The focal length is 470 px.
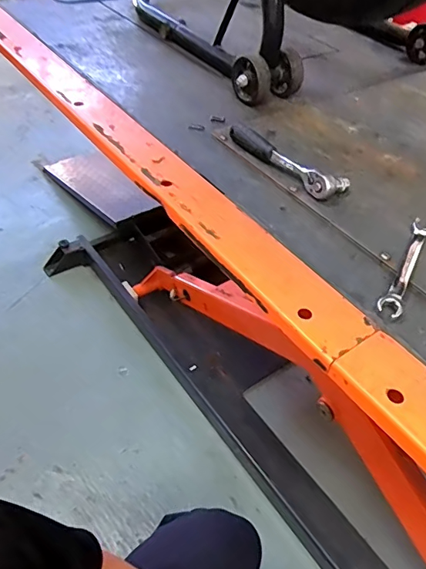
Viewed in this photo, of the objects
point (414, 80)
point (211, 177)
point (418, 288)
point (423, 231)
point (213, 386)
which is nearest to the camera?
point (418, 288)

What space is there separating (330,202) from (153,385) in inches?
34.37

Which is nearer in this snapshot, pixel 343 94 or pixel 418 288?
pixel 418 288

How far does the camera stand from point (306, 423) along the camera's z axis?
1125 millimetres

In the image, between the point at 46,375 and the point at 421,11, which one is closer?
the point at 421,11

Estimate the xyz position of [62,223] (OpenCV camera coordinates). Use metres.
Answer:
(-0.547, -0.221, 1.730)

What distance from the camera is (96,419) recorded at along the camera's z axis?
1248mm

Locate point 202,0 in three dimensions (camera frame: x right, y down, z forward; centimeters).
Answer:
(-2.8, -75.8, 124.7)

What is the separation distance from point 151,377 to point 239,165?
823 mm

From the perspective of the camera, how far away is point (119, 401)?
4.169 feet

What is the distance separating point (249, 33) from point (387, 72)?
0.938ft

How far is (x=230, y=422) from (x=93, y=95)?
86.0 centimetres

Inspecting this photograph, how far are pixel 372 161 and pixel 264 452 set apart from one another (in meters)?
0.805

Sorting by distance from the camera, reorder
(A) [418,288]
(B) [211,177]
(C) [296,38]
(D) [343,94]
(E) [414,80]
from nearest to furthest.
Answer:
(A) [418,288]
(B) [211,177]
(D) [343,94]
(E) [414,80]
(C) [296,38]

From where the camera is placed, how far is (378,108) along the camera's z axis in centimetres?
79.0

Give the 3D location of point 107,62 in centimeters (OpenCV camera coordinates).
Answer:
(-18.9, -39.7, 84.5)

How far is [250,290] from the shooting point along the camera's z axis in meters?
0.472

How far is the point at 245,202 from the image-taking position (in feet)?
1.919

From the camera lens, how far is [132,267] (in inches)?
62.04

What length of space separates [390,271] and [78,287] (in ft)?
3.771

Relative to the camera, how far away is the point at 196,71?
86.4 centimetres

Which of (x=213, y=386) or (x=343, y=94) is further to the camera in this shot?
(x=213, y=386)

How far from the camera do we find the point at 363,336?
16.88 inches
